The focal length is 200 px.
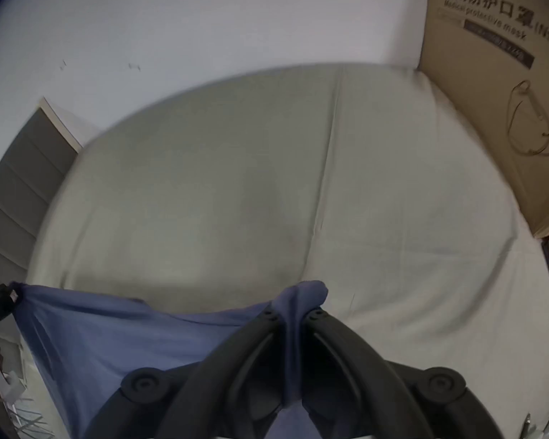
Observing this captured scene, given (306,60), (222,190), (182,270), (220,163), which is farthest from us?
(306,60)

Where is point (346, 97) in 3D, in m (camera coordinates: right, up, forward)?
(0.141, 0.248, 0.347)

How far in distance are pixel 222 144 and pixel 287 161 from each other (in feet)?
0.437

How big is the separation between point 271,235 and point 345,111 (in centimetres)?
26.7

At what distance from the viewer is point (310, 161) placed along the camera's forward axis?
27.5cm

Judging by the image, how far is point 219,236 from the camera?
0.816 ft

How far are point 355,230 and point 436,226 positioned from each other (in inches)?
4.18

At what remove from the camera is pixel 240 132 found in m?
0.345

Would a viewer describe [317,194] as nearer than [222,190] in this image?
Yes

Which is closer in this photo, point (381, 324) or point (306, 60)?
point (381, 324)

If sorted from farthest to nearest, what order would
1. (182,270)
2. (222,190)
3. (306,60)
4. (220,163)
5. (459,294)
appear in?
1. (306,60)
2. (220,163)
3. (222,190)
4. (182,270)
5. (459,294)

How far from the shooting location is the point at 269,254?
0.733 ft

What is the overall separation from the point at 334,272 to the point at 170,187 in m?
0.285

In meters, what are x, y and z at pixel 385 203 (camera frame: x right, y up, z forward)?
(0.134, 0.020, 0.222)

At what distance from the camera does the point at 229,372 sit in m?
0.053

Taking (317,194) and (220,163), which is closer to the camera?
(317,194)

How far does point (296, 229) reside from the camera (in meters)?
0.231

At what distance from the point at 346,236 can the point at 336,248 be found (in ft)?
0.058

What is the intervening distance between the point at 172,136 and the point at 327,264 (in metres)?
0.421

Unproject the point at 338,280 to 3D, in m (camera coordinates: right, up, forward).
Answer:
(0.064, -0.062, 0.193)

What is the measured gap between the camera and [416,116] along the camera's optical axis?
0.291 m

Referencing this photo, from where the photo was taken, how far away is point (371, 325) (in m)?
0.164

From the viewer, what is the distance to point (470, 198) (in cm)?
19.5
